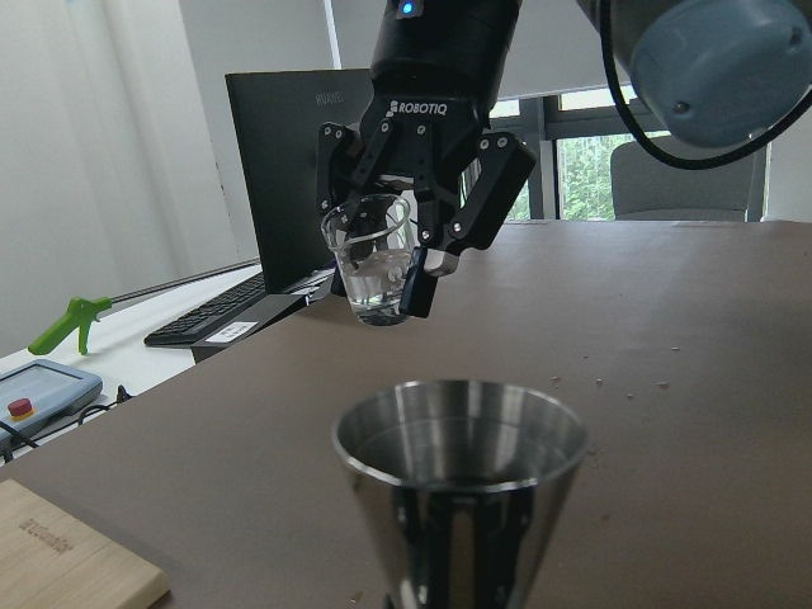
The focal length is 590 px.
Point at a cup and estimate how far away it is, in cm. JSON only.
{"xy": [368, 231], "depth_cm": 32.2}
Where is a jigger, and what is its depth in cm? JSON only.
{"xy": [461, 466], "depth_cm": 19.3}
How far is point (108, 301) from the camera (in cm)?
114.5
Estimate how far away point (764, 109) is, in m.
0.288
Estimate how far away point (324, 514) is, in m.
0.452
